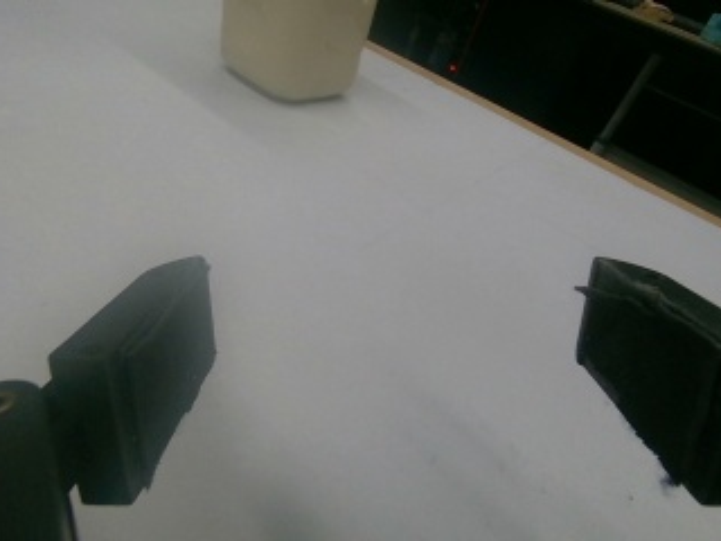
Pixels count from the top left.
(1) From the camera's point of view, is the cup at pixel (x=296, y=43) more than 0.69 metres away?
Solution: no
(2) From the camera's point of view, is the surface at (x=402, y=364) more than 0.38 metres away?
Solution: no
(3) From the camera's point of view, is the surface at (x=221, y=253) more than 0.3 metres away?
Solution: no
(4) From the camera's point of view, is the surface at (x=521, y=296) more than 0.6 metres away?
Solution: no
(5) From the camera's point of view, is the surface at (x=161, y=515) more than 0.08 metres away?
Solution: yes
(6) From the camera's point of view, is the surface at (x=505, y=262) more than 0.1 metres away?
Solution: yes
